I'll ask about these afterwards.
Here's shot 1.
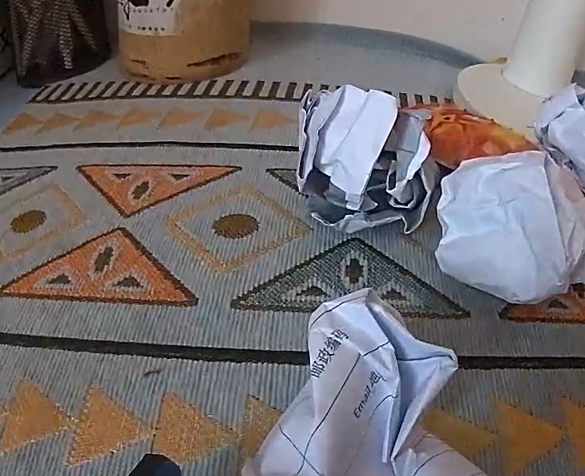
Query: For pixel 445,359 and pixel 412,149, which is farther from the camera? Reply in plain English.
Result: Pixel 412,149 is the farther one.
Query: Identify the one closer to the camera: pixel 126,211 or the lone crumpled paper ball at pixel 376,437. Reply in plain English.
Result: That's the lone crumpled paper ball at pixel 376,437.
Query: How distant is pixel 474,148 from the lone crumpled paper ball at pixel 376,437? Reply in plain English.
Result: Straight line: 15.3 cm.
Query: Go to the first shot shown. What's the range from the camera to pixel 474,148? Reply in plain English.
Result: 21.8 cm or so.
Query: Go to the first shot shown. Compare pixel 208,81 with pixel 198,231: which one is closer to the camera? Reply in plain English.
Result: That's pixel 198,231.
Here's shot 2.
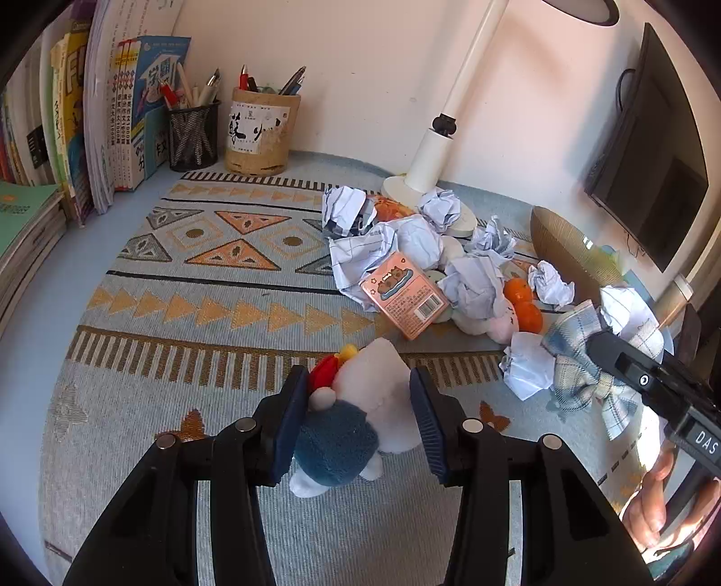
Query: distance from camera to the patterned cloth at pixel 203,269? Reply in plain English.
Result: Roughly 20.4 cm from the viewpoint.
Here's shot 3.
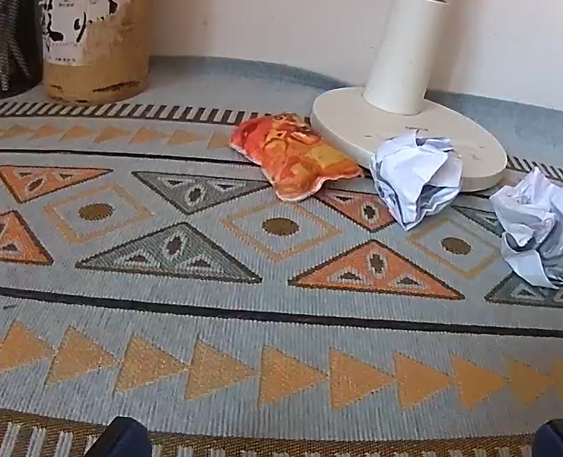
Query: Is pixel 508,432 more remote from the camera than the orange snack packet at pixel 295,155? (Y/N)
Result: N
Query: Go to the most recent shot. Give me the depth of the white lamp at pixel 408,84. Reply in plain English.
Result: Maybe 35.3 cm.
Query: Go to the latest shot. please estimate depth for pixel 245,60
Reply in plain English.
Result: About 42.4 cm from the camera.
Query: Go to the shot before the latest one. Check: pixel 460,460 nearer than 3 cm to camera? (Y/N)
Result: N
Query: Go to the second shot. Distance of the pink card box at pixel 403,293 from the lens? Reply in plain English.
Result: The camera is 20.0 cm from the pink card box at pixel 403,293.
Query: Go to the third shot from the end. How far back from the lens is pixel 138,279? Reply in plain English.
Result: About 18.1 cm.
